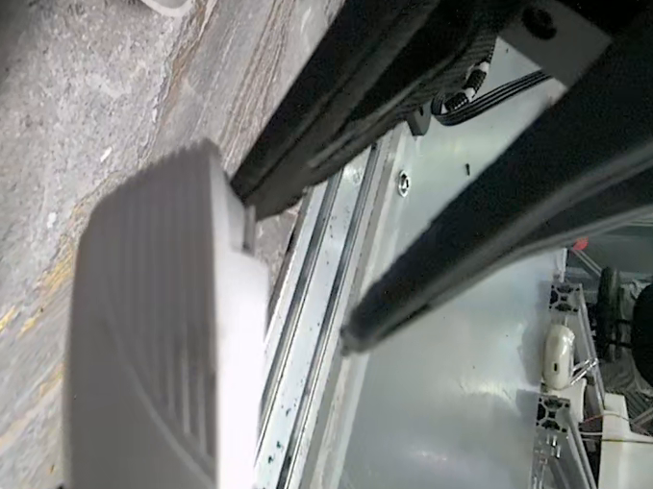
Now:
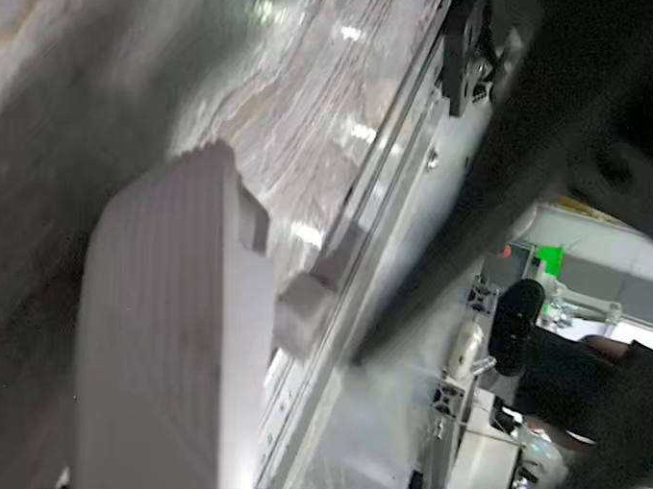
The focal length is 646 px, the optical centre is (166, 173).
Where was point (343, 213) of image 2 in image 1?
[290, 263]
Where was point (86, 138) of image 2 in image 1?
out of view
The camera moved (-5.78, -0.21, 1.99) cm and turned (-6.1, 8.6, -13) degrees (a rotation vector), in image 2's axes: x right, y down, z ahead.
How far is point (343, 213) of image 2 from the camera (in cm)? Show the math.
In image 1: (290, 263)
Lens distortion: small
Corrected for the turn = (290, 263) rotated by (6.1, -8.6, 13) degrees = (176, 207)
Disparity in x = 176 - 343 = -167 px
Pixels from centre = 176 - 166 = 10 px
Depth = (focal length × move right - pixels from centre × move ahead) / disparity = (646 × (-5.78) - 10 × 1.99) / (-167) = (-3733.88 - 19.9) / (-167) = -3753.78 / (-167) = 22.5 cm
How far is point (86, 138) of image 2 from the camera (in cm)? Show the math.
In image 1: out of view, so can't triangulate
Depth ≈ 10.3 cm
